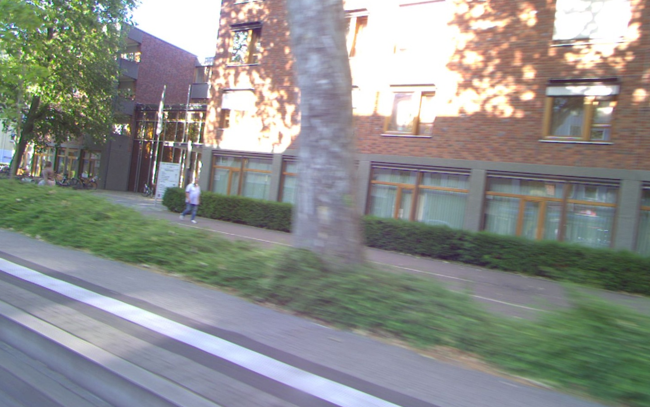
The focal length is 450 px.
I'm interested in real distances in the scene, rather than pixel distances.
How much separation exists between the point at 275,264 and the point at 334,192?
108 cm

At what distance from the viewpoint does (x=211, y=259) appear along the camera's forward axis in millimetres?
6256

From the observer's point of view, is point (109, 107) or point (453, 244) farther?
point (109, 107)

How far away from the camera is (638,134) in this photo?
12996 mm

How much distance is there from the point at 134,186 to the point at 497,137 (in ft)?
104

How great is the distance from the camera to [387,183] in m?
17.5

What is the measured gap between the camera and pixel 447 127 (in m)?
16.1

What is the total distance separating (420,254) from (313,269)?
9948mm

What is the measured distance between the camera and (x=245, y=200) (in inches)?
734

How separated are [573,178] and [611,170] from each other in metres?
1.03

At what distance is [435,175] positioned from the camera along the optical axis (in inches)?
659

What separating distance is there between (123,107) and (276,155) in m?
21.6

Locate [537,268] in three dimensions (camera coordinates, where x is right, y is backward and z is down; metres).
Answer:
(6.14, -12.65, 1.79)

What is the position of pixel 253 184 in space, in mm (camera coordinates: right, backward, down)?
(-3425, -21641, -874)

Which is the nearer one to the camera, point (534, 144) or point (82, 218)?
point (82, 218)

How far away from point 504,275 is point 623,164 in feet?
16.2

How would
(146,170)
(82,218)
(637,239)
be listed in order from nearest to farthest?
1. (82,218)
2. (637,239)
3. (146,170)

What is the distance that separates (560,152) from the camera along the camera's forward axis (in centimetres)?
1409

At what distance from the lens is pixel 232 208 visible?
1884 cm

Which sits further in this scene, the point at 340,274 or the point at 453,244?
the point at 453,244

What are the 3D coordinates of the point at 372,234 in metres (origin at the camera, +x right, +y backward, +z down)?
(1.63, -15.34, 1.03)

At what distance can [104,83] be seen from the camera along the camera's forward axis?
106ft

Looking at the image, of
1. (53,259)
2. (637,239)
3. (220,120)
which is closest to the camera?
(53,259)
